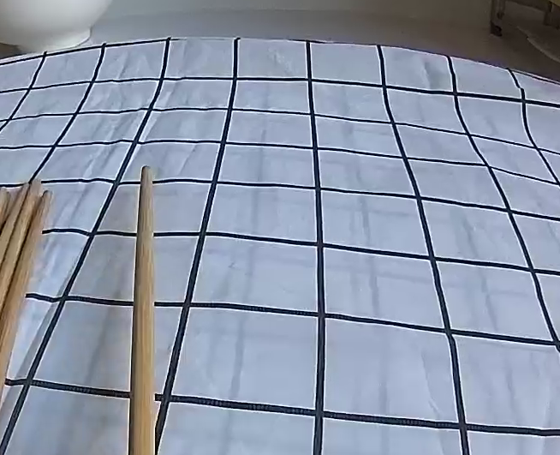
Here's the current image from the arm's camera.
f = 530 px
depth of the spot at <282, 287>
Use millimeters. Close to 192 mm.
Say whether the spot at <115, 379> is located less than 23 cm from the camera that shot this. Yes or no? yes
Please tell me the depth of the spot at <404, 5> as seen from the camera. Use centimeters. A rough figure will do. Somewhere near 51 cm.
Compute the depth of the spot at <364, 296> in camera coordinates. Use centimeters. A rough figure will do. It's roughly 19 cm from the lens.
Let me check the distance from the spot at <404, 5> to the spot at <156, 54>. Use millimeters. Approximately 290 mm.
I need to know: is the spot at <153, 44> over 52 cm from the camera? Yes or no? no
